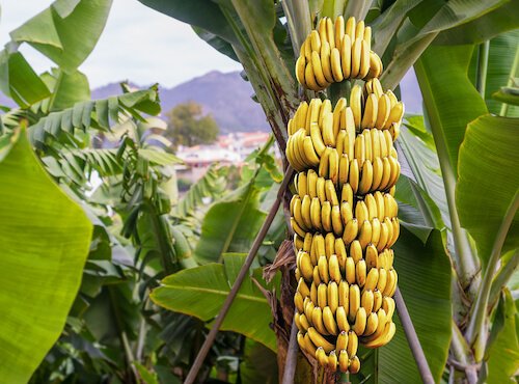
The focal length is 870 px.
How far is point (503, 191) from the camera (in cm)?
334.8
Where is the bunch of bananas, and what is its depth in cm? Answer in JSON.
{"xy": [343, 203], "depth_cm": 280.8}
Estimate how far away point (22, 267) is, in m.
2.67
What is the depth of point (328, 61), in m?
2.88
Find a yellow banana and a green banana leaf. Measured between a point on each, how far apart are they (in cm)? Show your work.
Yellow banana: at (356, 104), depth ≈ 285.7 cm
Green banana leaf: at (448, 97), depth ≈ 376.6 cm
Difference in the image plane ≈ 51.5 cm
Depth difference = 376.6 - 285.7 = 90.9 cm
Total distance = √(difference in the image plane² + depth difference²) = √(51.5² + 90.9²) = 104.5 cm
